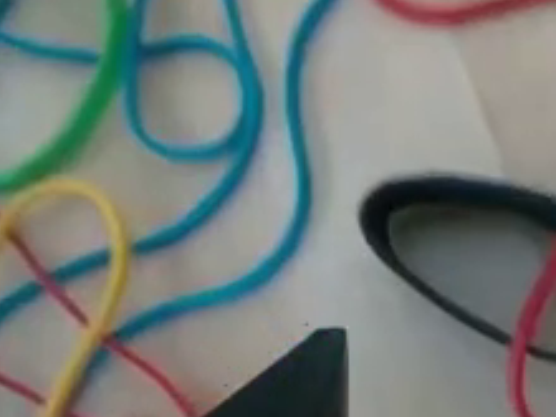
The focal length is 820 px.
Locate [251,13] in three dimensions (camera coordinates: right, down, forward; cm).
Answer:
(-0.5, -4.0, 17.0)

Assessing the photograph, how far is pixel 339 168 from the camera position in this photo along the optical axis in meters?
0.156

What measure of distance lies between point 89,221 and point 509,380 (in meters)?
0.088

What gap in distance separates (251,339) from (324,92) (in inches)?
1.95

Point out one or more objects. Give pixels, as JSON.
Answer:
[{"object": "black band", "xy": [453, 253]}]

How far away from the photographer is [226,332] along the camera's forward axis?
0.510 feet

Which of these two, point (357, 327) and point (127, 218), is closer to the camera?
point (357, 327)

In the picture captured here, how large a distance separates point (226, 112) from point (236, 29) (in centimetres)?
1.8

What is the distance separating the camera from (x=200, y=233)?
0.532ft

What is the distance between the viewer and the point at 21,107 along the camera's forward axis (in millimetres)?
183

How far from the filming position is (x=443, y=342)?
14.2 cm

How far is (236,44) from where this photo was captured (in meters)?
0.169

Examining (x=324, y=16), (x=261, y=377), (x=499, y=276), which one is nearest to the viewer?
(x=261, y=377)

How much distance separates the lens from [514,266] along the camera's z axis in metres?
0.141

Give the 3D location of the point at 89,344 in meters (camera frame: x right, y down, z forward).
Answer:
(-0.035, 0.026, 0.160)

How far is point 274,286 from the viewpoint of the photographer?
15.5 cm

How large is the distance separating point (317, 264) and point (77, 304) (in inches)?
1.92

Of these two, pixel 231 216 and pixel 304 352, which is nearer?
pixel 304 352
